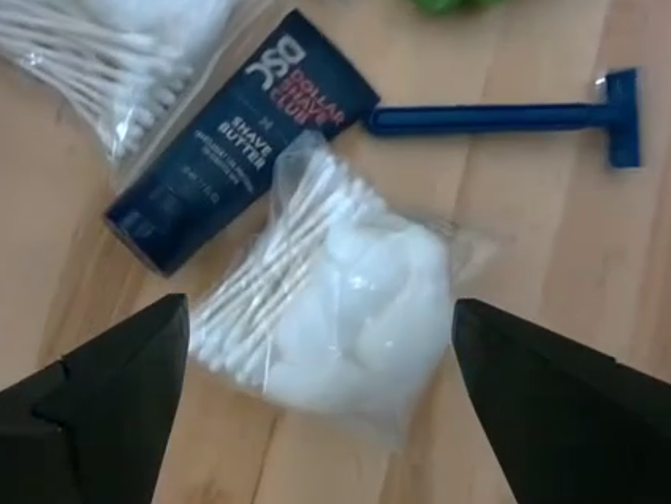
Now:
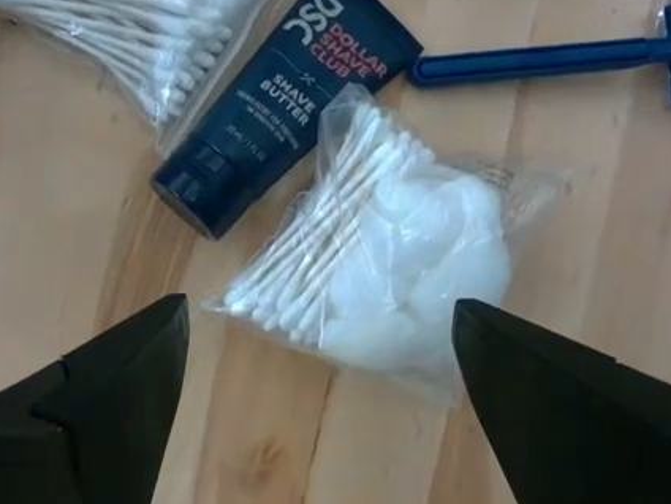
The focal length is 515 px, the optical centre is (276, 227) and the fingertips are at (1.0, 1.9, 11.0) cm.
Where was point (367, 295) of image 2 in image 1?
[314, 340]
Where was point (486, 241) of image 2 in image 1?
[431, 293]
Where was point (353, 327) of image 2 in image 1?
[299, 371]
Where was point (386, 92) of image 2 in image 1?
[343, 140]
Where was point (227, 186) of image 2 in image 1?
[179, 226]
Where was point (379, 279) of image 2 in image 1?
[325, 325]
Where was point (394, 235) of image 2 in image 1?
[342, 282]
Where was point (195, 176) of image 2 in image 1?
[146, 215]
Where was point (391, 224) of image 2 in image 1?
[339, 271]
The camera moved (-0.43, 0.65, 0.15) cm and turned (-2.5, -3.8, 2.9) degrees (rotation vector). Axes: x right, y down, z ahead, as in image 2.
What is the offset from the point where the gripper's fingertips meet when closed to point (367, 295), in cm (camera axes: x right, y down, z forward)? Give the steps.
Match in image 1: (314, 340)
Lens distortion: small
With the camera's turn undone = (314, 340) rotated by (2.5, 3.8, -2.9) degrees = (353, 314)
Disparity in y = 314 - 295 = 19 px
Pixels from centre = 314 - 227 = 87 px
Depth = (focal length * move down - pixels from centre * move ahead) / disparity = (515 * 0.65 - 87 * 0.15) / 19 = (334.75 - 13.05) / 19 = 321.7 / 19 = 16.9 cm
Right of the camera = (x - centre x) * depth / focal length = (367 - 276) * 16.9 / 515 = 3.0 cm
Down from the camera = (y - centre y) * depth / focal length = (295 - 227) * 16.9 / 515 = 2.2 cm
From the fingertips = (right, down, depth) - fingertips = (3.0, 2.2, 16.9) - (1.0, 1.9, 11.0) = (2.0, 0.3, 5.9) cm
Would closing now pinch that exact spot? no
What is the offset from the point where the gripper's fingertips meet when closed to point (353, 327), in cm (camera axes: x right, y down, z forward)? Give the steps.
Match in image 1: (299, 371)
Lens distortion: small
With the camera's turn undone = (299, 371) rotated by (2.5, 3.8, -2.9) degrees = (340, 346)
Disparity in y = 346 - 327 = 19 px
Pixels from centre = 346 - 227 = 119 px
Depth = (focal length * move down - pixels from centre * move ahead) / disparity = (515 * 0.65 - 119 * 0.15) / 19 = (334.75 - 17.85) / 19 = 316.9 / 19 = 16.7 cm
Right of the camera = (x - centre x) * depth / focal length = (353 - 276) * 16.7 / 515 = 2.5 cm
Down from the camera = (y - centre y) * depth / focal length = (327 - 227) * 16.7 / 515 = 3.2 cm
From the fingertips = (right, down, depth) - fingertips = (2.5, 3.2, 16.7) - (1.0, 1.9, 11.0) = (1.5, 1.3, 5.7) cm
Would closing now pinch that exact spot? no
